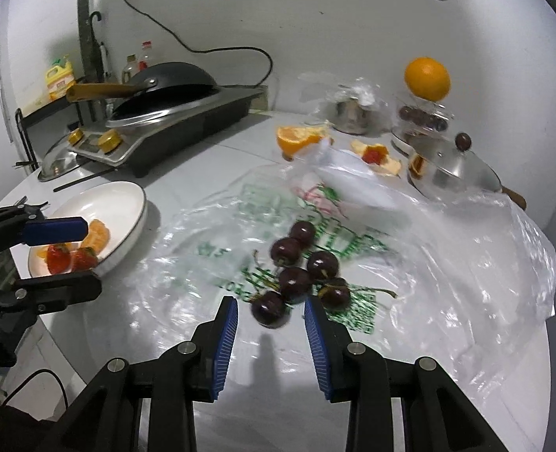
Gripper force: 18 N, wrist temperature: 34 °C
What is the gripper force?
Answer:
18 N
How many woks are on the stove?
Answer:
There is one wok on the stove.
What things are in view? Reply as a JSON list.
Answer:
["table", "clear plastic sheet", "dark round fruits", "white bowl", "wok", "stove", "metal pots", "orange fruit", "bottles", "black cables", "gripper fingers"]
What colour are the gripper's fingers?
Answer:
The gripper's fingers are black.
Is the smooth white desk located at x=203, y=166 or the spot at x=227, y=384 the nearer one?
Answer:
spot at x=227, y=384
